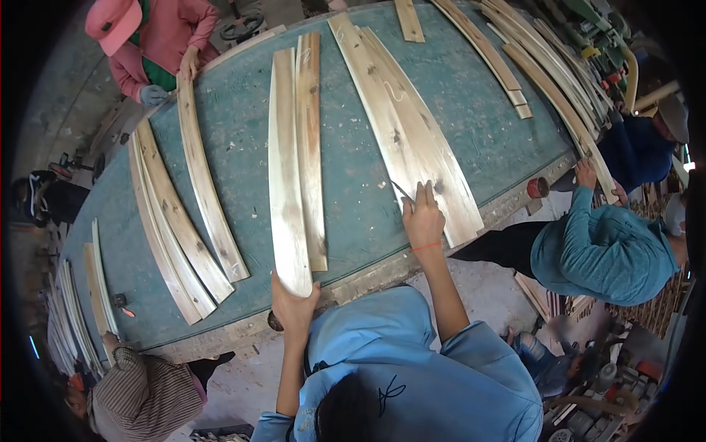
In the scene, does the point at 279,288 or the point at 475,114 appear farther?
the point at 475,114

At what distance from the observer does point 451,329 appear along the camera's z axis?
0.376m

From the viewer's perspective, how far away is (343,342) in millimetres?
382

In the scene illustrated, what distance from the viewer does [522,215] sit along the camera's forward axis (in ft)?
4.683

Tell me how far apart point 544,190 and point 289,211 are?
74.0cm

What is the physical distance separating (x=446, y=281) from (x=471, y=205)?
0.213 meters

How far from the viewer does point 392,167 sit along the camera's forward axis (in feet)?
1.689

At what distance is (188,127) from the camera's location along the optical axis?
47.4 cm

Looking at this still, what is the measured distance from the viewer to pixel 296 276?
0.432m

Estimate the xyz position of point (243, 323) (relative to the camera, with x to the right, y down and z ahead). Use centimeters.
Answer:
(-31.3, 27.7, 51.6)

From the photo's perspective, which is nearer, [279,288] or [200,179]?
[279,288]

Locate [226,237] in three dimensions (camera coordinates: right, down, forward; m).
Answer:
(-0.329, 0.040, 0.501)

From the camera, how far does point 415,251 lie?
41.5 centimetres

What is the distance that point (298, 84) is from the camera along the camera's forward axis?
1.753 feet

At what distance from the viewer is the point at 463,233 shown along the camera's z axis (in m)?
0.478

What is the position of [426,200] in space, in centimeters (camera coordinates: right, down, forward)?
(12.7, -3.9, 41.5)

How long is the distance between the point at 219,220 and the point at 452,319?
574 millimetres

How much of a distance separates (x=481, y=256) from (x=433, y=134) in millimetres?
703

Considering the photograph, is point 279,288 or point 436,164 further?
point 436,164

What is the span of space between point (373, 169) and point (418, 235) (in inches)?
8.81

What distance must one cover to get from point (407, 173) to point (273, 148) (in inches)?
12.42
